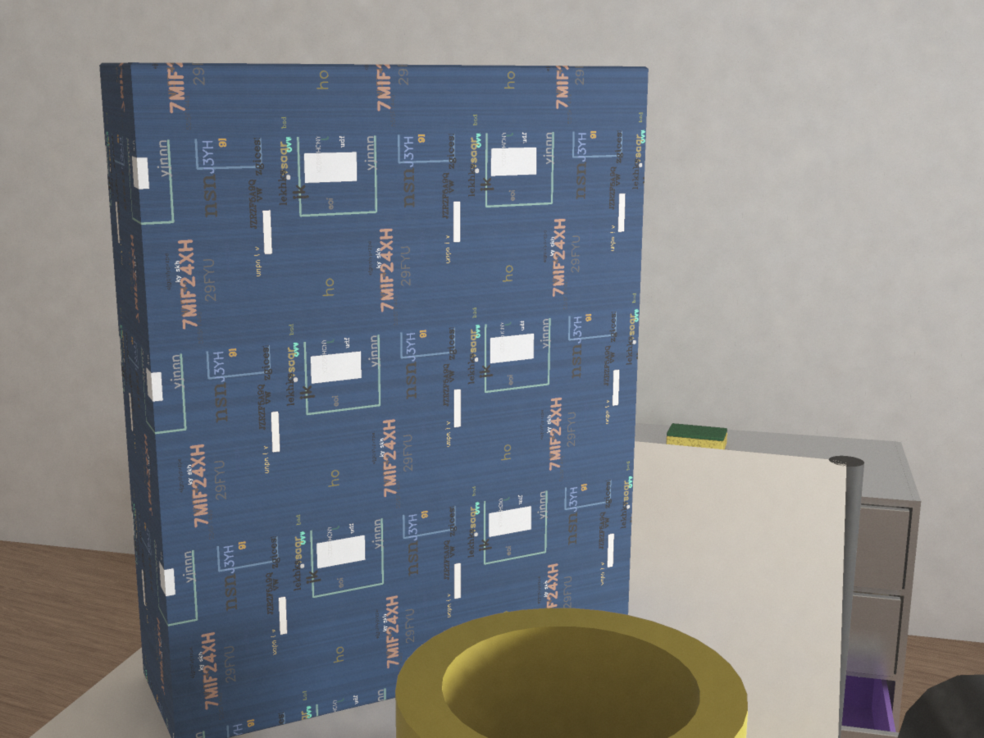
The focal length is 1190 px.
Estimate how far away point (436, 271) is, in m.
0.41
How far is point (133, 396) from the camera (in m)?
0.41
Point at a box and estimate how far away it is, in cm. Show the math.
Location: (368, 364)
Edges: (373, 64), (373, 702)
Span in pixels = 702 - 64 = 638 px
Actual span ≈ 22.5 cm
Distance from the camera = focal length × actual span / span in pixels = 1190 × 22.5 / 638 = 42.0 cm
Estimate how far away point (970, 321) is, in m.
2.81
